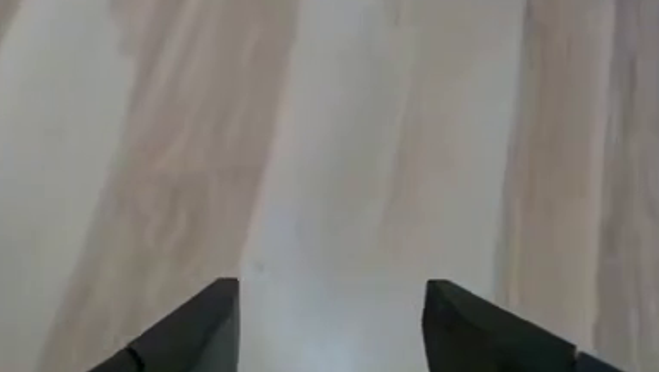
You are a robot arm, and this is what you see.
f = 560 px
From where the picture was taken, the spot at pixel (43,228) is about 15.5 cm away.
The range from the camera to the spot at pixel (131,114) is 17.4 cm.
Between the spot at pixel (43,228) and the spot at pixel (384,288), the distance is 10.7 cm.
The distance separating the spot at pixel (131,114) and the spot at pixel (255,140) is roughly 4.0 cm.
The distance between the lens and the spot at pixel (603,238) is 22.3 cm.
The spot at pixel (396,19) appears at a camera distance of 22.0 cm.
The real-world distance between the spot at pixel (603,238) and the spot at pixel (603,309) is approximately 2.7 cm.
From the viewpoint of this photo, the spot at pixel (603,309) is 21.3 cm away.
